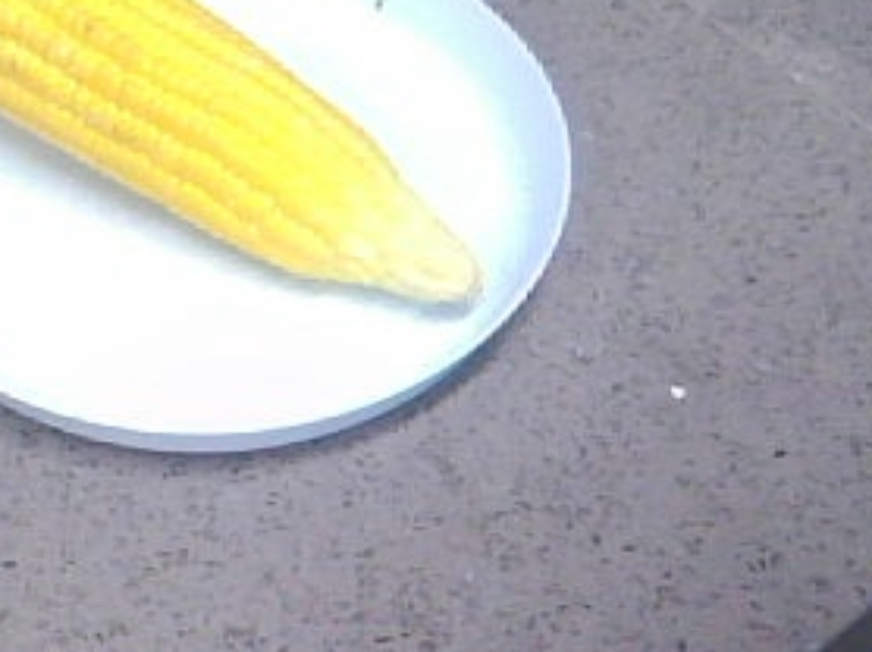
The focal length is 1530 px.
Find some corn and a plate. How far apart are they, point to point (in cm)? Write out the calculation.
Corn: pixel (48, 26), depth ≈ 36.0 cm
Plate: pixel (64, 293), depth ≈ 38.0 cm
Gap across the image ≈ 5.9 cm
Depth gap = 38.0 - 36.0 = 2.0 cm
Straight-line distance = √(gap across the image² + depth gap²) = √(5.9² + 2.0²) = 6.2 cm
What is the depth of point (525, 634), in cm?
33.0
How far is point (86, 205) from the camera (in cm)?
39.6
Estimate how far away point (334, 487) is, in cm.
35.2
